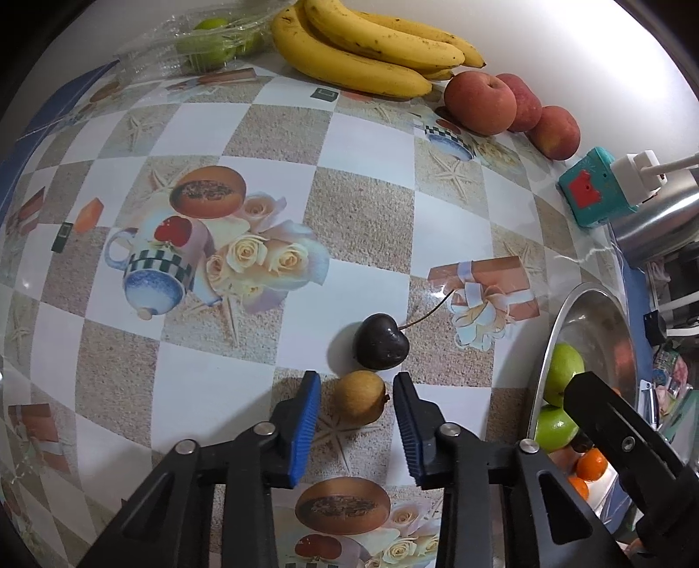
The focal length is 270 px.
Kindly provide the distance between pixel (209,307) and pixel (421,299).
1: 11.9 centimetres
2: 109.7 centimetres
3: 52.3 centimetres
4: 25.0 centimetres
1

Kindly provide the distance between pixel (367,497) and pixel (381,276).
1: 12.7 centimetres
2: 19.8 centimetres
1

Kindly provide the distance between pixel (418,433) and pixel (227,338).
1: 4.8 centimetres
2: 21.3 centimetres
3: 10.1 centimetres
3

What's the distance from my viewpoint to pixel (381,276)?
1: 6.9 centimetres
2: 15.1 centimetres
2

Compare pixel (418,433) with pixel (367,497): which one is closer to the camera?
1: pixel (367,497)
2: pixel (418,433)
2

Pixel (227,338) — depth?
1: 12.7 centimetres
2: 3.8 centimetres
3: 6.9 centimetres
1

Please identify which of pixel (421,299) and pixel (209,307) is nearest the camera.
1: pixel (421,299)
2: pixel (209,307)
2

